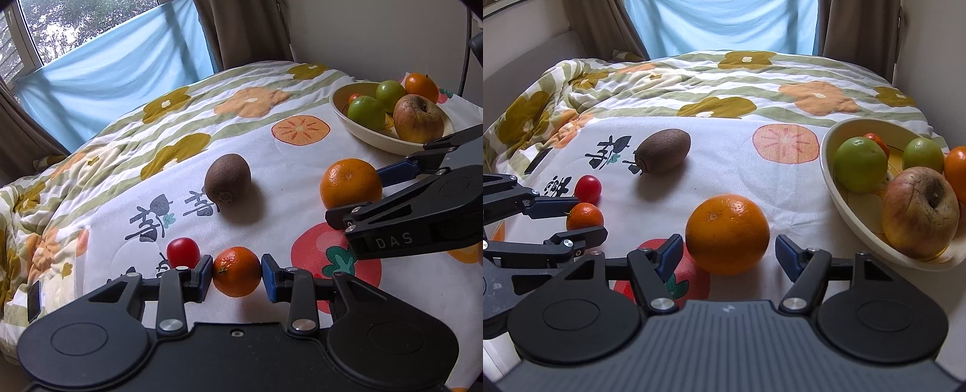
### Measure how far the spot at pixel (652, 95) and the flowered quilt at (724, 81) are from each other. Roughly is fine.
~0.30m

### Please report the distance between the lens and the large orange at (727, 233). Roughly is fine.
~0.13m

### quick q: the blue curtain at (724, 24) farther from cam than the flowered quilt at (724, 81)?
yes

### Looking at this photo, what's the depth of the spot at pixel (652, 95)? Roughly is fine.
~0.81m

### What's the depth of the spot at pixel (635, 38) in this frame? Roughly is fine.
~1.26m

